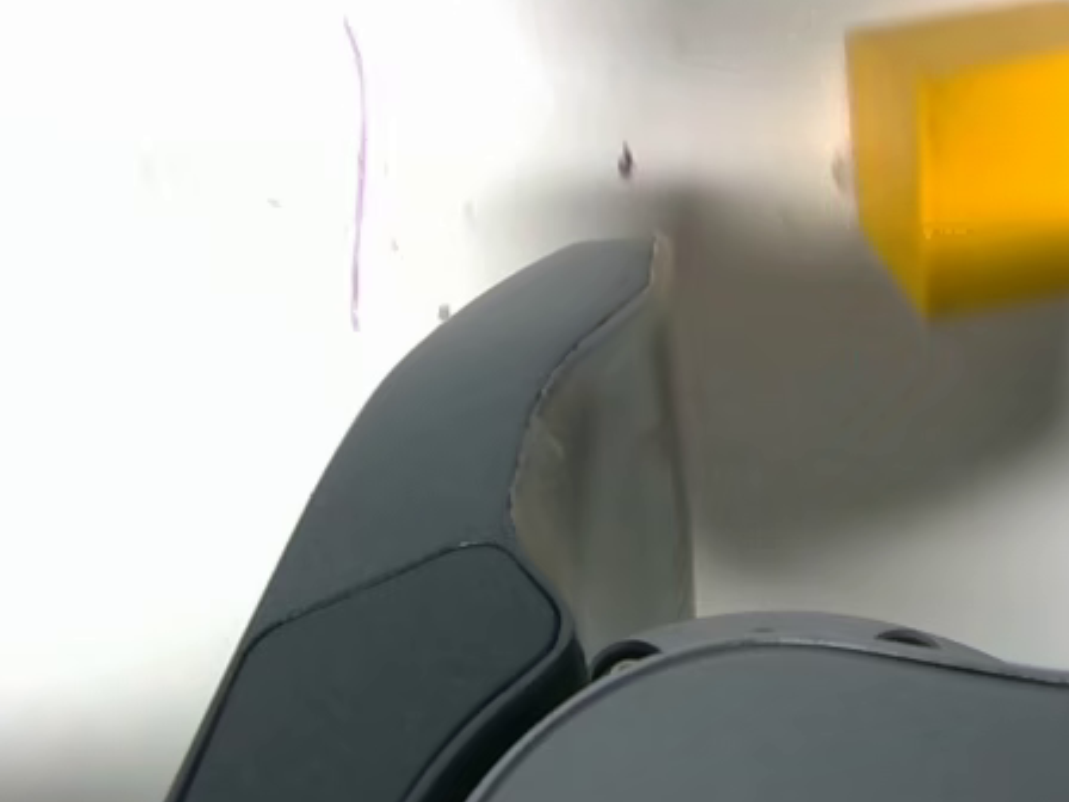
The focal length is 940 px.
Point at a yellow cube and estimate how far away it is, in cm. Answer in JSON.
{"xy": [1010, 127], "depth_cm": 13.6}
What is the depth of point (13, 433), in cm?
18.9
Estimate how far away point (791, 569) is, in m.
0.222
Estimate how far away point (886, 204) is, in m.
0.159
